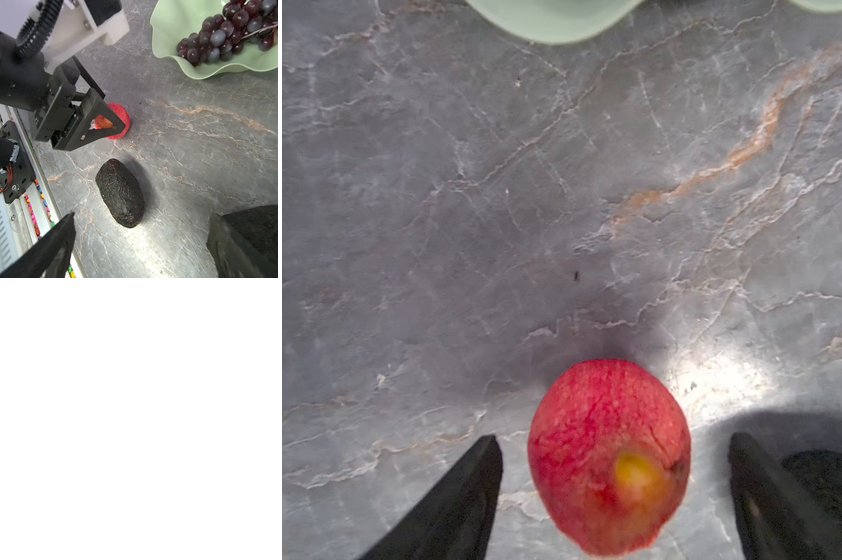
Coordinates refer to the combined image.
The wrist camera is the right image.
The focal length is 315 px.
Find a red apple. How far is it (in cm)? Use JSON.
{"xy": [610, 465], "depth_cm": 9.5}
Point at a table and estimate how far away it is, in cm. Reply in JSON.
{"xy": [398, 194], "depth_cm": 12.7}
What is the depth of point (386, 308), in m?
0.132
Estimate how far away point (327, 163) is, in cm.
12.5
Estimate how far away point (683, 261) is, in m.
0.136
